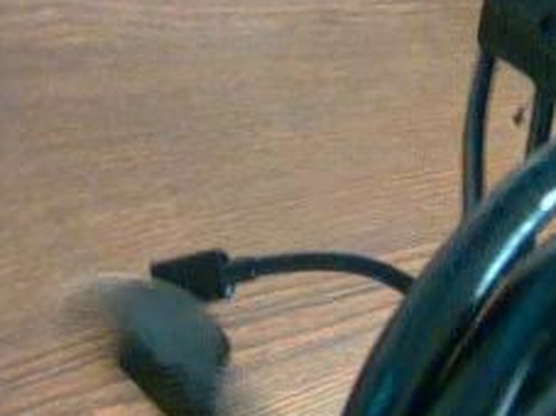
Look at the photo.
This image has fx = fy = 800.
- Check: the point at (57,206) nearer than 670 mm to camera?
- Yep
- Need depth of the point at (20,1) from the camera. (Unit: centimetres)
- 36.8 cm
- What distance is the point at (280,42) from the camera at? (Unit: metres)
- 0.438 m
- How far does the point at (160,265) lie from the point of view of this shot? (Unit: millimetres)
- 346 mm
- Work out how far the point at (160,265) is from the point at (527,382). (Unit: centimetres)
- 27.7 cm
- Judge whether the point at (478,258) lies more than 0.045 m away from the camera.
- Yep
